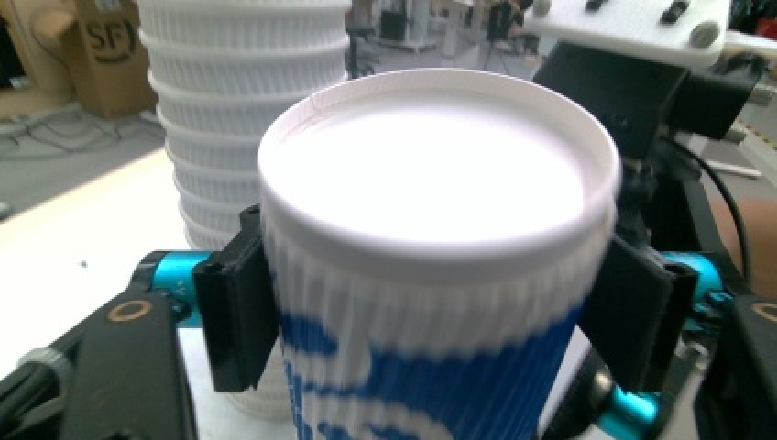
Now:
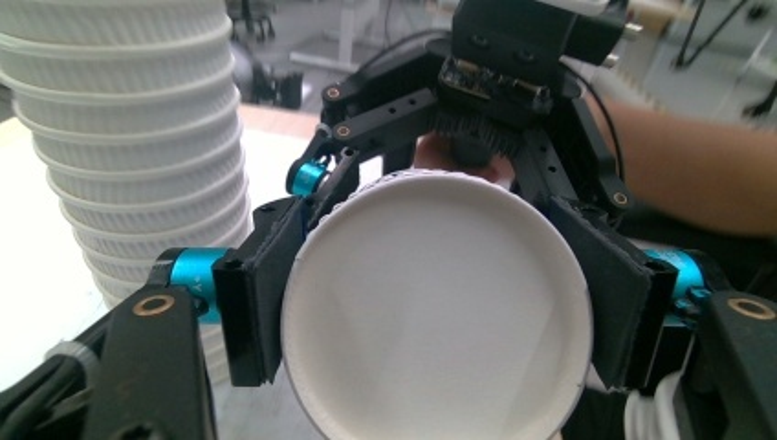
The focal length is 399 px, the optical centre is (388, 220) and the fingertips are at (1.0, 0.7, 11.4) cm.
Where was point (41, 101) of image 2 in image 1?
[185, 141]
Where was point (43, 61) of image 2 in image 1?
[192, 108]
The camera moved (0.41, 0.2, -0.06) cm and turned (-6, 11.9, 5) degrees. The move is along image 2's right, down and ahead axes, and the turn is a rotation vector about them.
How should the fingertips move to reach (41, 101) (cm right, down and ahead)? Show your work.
Match in image 1: (185, 141)
Lens distortion: small
Without the rotation = (185, 141) rotated by (6, -11.9, -5) degrees = (49, 107)
Shift in x = 49 - 41 = 8 px, too small to triangulate
Depth ≈ 12.8 cm
Right of the camera ≈ -11.3 cm
Down from the camera ≈ -3.8 cm
Offset = (right, down, depth) - fingertips = (-11.3, -3.8, 12.8) - (1.0, 0.7, 11.4) = (-12.3, -4.5, 1.4) cm
Between the fingers? no
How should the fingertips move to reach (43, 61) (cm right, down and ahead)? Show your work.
Match in image 1: (192, 108)
Lens distortion: small, but the point shifts too little to triangulate reliably
Depth ≈ 12.0 cm
Right of the camera = (x - centre x) × depth / focal length = (43 - 388) × 12.0 / 399 = -10.4 cm
Down from the camera = (y - centre y) × depth / focal length = (61 - 220) × 12.0 / 399 = -4.8 cm
Offset = (right, down, depth) - fingertips = (-10.4, -4.8, 12.0) - (1.0, 0.7, 11.4) = (-11.4, -5.5, 0.6) cm
Between the fingers? no
